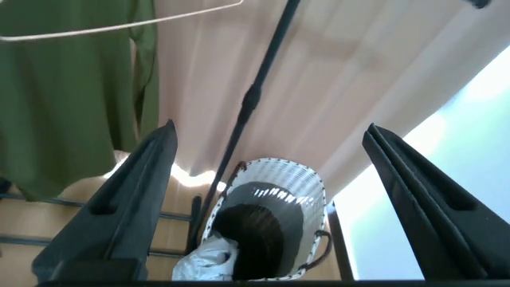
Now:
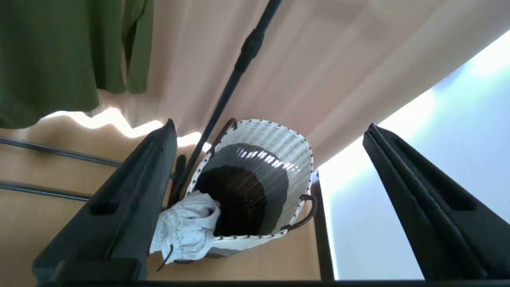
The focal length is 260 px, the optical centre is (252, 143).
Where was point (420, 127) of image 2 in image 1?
[433, 150]
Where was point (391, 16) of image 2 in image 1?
[386, 50]
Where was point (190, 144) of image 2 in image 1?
[204, 184]
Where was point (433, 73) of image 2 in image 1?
[437, 98]
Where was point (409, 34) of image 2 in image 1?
[407, 64]
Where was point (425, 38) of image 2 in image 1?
[422, 67]
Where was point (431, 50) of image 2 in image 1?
[431, 77]
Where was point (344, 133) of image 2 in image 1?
[354, 163]
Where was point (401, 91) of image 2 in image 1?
[407, 117]
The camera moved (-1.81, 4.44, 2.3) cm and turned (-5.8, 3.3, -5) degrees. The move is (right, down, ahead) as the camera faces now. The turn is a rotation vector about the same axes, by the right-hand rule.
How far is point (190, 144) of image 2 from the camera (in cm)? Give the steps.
Match in image 1: (204, 184)
Lens distortion: small
With the camera's turn undone = (204, 184) rotated by (5.8, -3.3, 5) degrees = (187, 153)
Shift in y = 153 − 144 = 9 px, too small to triangulate
Depth ≈ 122.4 cm
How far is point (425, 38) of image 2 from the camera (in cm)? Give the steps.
Match in image 1: (422, 67)
Lens distortion: small
With the camera's turn undone = (422, 67) rotated by (5.8, -3.3, 5) degrees = (413, 56)
Shift in y = 56 − 38 = 18 px
Pixels from centre = 56 − 143 = -87 px
Depth = (focal length × move down − pixels from centre × move ahead) ÷ shift = (260 × 4.44 − (-87) × 2.3) ÷ 18 = (1154.4 − (-200.1)) ÷ 18 = 1354.5 ÷ 18 = 75.2 cm
